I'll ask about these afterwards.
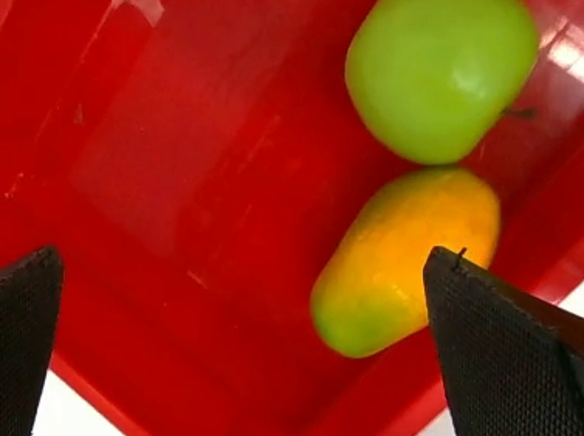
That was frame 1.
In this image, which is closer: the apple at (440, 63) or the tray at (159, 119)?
Comparing the apple at (440, 63) and the tray at (159, 119), the smaller distance from the camera belongs to the apple.

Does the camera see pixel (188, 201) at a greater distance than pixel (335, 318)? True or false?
True

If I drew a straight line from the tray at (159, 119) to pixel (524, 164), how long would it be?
The estimated distance from pixel (524, 164) to the tray at (159, 119) is 20 cm.

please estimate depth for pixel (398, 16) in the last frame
From the lens, pixel (398, 16) in the last frame is about 25 cm away.

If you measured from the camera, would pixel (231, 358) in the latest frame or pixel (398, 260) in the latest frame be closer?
Measured from the camera, the closer of pixel (231, 358) in the latest frame and pixel (398, 260) in the latest frame is pixel (398, 260) in the latest frame.

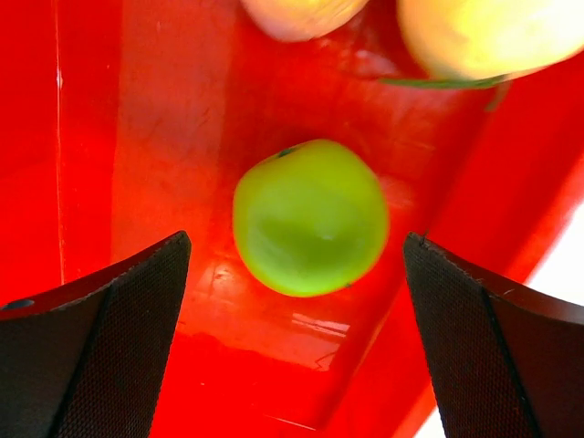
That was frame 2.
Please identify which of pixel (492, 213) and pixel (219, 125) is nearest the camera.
The nearer to the camera, of pixel (492, 213) and pixel (219, 125), is pixel (492, 213).

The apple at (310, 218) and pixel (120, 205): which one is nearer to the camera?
The apple at (310, 218) and pixel (120, 205) differ in depth, and the closer of them is the apple at (310, 218).

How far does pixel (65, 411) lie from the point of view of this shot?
The z-distance from the camera to pixel (65, 411) is 7 cm.

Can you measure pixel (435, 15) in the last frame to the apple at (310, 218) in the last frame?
Pixel (435, 15) in the last frame and the apple at (310, 218) in the last frame sit about 9 cm from each other.

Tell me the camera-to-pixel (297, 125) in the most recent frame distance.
The depth of pixel (297, 125) in the most recent frame is 21 cm.

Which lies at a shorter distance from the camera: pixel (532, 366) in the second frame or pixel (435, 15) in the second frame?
Of pixel (532, 366) in the second frame and pixel (435, 15) in the second frame, the lower depth value goes to pixel (532, 366) in the second frame.

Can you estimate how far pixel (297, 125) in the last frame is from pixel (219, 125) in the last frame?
The segment joining pixel (219, 125) in the last frame and pixel (297, 125) in the last frame has a length of 5 cm.

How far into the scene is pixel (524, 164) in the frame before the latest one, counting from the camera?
The distance between the lens and pixel (524, 164) in the frame before the latest one is 31 cm.

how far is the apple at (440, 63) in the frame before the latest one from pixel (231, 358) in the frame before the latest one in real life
Straight-line distance, pixel (231, 358) in the frame before the latest one to the apple at (440, 63) in the frame before the latest one: 22 cm.

